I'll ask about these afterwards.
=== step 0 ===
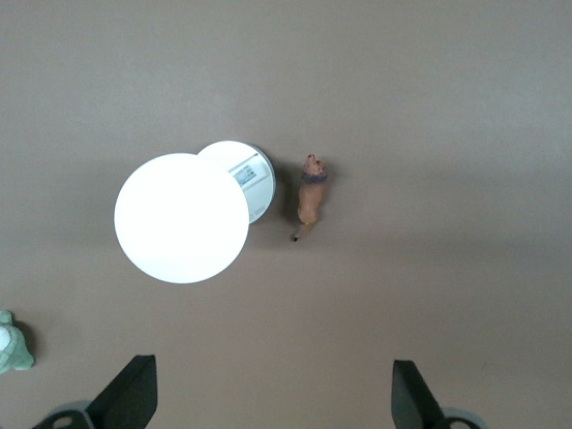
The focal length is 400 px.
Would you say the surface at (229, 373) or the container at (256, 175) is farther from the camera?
the surface at (229, 373)
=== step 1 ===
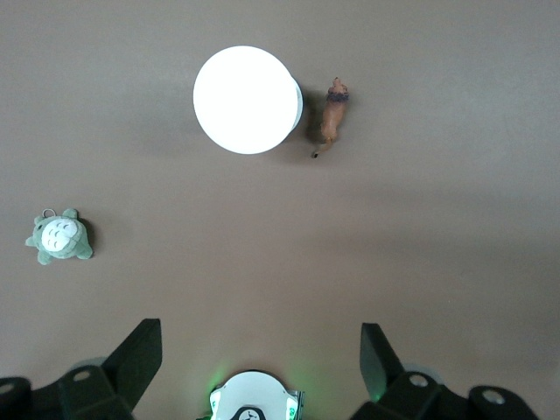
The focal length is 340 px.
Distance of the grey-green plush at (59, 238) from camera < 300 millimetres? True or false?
false
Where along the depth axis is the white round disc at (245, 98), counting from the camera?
about 368 millimetres
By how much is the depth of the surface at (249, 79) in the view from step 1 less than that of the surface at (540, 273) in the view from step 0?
215 millimetres
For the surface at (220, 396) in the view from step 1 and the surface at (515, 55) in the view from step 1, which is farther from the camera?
the surface at (220, 396) in the view from step 1
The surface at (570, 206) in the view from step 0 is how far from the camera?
about 560 millimetres
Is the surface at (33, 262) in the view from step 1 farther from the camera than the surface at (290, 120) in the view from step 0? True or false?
true
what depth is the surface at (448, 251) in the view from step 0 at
about 582 millimetres
